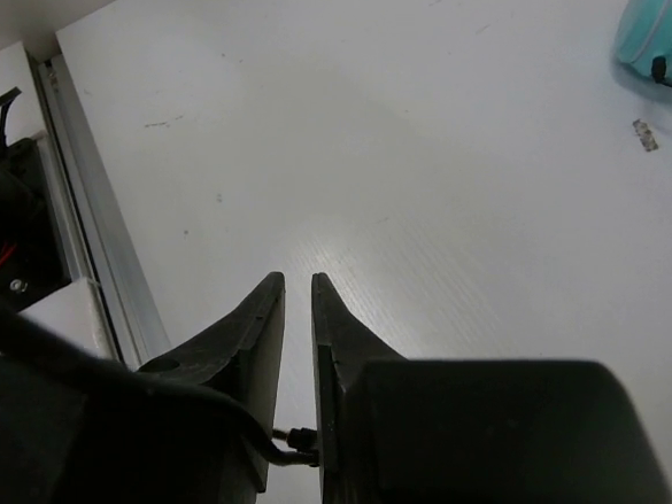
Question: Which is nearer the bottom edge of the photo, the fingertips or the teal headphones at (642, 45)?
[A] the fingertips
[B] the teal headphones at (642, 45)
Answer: A

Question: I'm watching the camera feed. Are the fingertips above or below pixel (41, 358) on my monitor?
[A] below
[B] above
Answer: B

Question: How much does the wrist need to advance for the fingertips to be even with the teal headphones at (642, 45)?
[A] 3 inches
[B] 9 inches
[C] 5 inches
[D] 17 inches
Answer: B

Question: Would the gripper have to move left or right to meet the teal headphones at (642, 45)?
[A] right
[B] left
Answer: A

